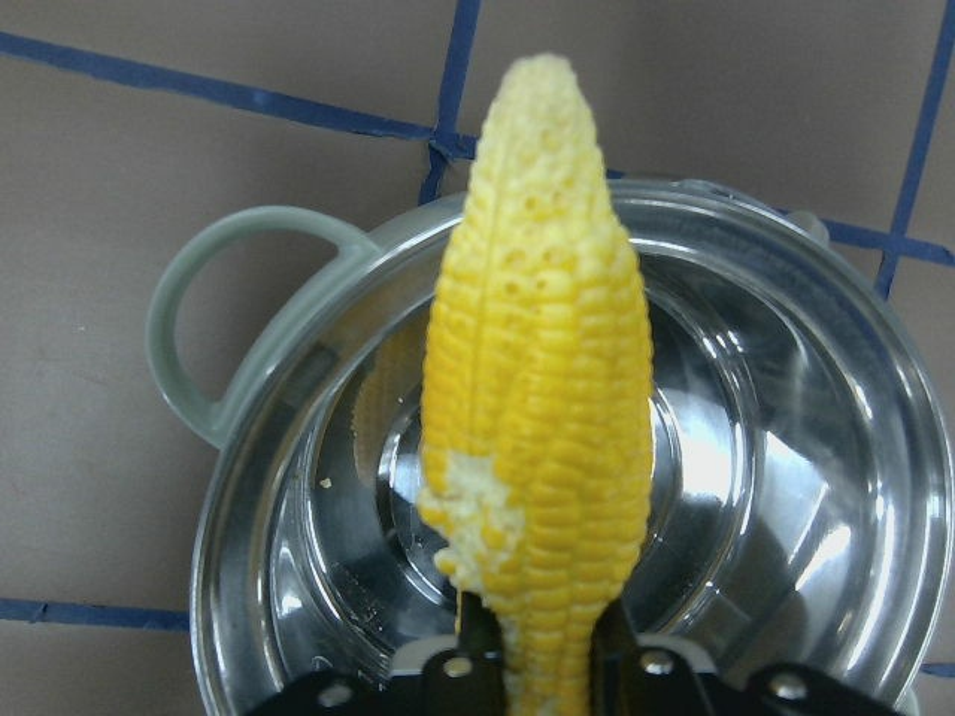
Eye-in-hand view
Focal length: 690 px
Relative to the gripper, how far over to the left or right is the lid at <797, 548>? Right: 0.112 m
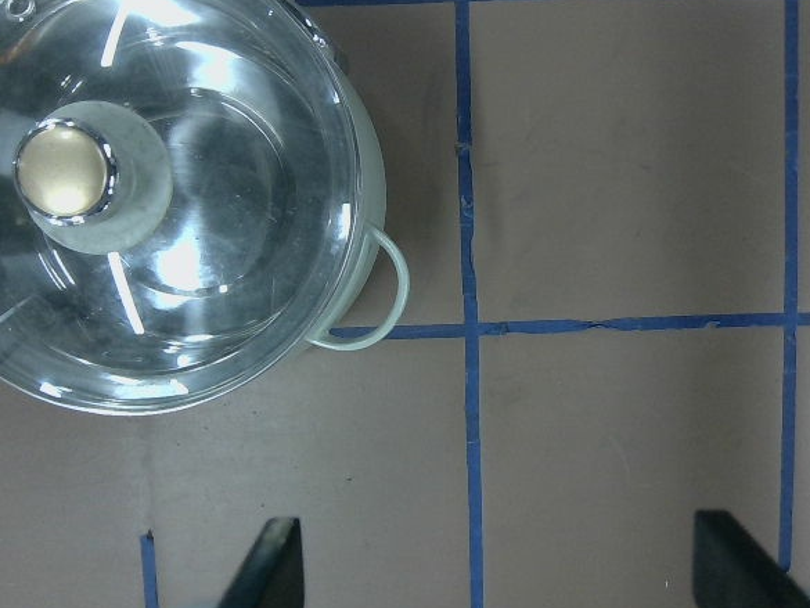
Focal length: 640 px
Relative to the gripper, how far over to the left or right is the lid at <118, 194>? Left: 0.153 m
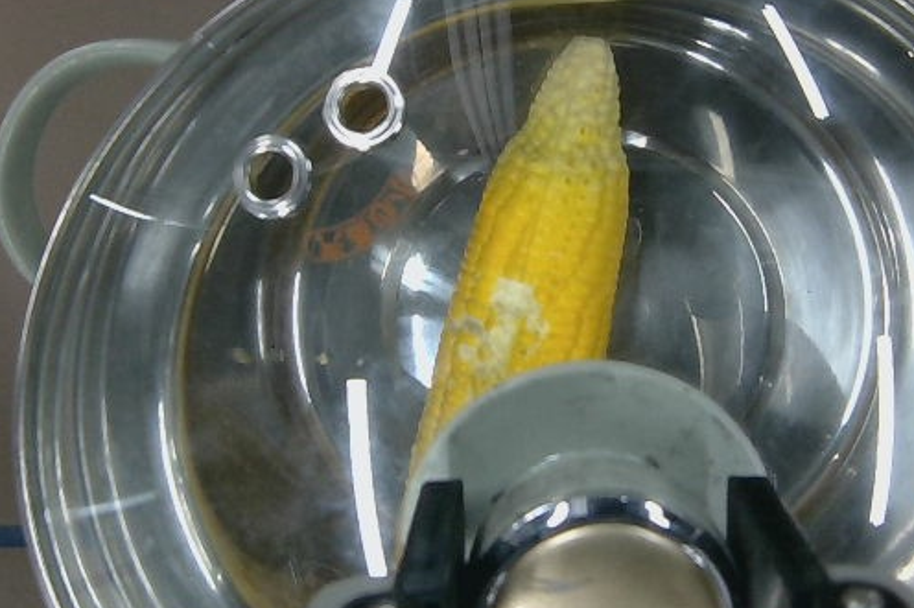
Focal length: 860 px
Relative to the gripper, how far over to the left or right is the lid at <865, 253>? Right: 0.087 m
